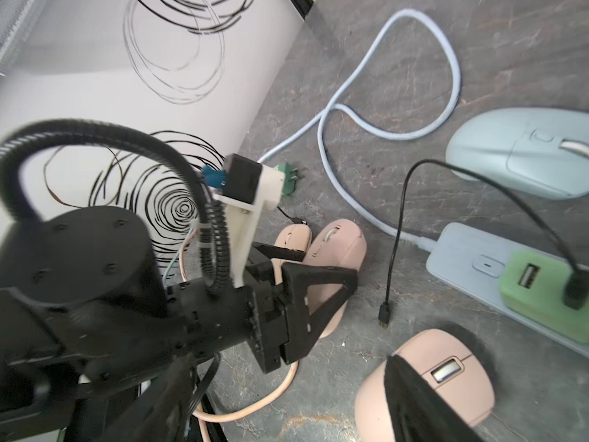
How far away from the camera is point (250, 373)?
0.334 m

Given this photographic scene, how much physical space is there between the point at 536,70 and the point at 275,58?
0.538 m

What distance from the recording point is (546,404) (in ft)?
0.561

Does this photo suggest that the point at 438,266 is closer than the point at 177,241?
Yes

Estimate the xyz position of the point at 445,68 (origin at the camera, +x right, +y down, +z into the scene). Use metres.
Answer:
(0.173, -0.163, 0.307)

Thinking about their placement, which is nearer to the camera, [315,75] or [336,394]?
[336,394]

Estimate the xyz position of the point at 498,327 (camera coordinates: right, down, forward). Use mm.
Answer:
(149, 72, 198)

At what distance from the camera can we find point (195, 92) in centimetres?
56.1

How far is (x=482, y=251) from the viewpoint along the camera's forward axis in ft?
0.648

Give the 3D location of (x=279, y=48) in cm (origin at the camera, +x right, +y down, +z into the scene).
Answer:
(-3.7, -39.2, 64.2)

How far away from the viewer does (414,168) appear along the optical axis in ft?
0.940

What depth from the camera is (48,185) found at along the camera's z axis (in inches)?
18.02

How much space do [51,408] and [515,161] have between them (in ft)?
1.106

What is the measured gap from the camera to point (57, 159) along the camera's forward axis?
45.6 cm

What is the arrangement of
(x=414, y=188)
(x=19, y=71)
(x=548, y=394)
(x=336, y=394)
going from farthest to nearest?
1. (x=19, y=71)
2. (x=414, y=188)
3. (x=336, y=394)
4. (x=548, y=394)

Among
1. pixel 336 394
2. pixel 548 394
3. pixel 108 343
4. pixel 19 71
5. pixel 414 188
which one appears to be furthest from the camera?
pixel 19 71

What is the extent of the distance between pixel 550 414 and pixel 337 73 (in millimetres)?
443

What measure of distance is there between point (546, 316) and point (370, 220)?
169 millimetres

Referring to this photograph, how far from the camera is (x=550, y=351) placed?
178mm

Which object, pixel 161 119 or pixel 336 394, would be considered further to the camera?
pixel 161 119

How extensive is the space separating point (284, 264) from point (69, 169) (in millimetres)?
493

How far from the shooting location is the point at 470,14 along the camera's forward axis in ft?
1.022

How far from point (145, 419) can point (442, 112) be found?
336mm
